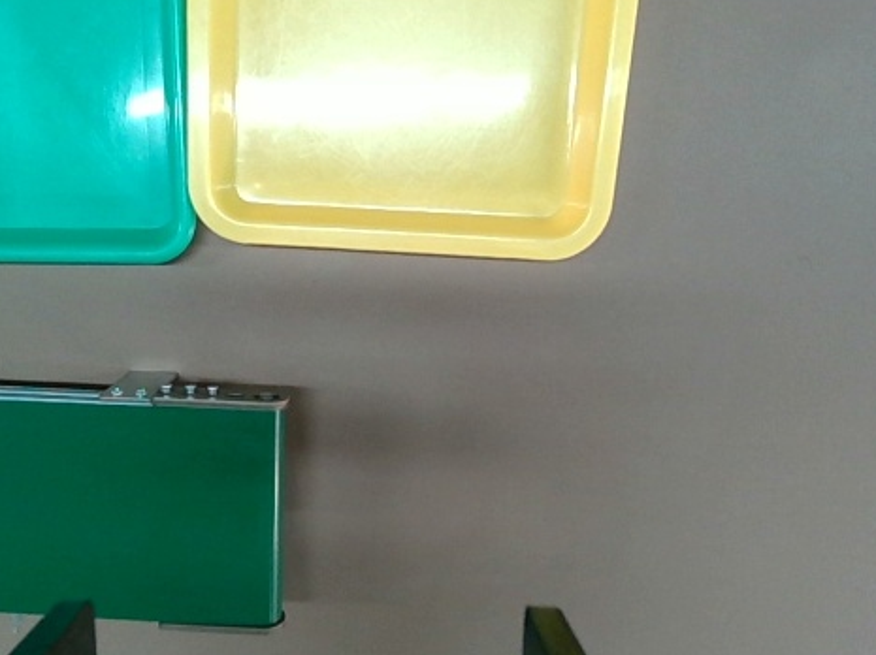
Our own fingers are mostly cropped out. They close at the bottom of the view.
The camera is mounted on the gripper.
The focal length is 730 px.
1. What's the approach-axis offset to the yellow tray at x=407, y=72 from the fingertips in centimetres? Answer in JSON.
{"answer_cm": 32.3}
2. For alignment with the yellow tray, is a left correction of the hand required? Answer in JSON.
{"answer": false}
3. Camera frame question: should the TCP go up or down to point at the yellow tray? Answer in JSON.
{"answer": "up"}
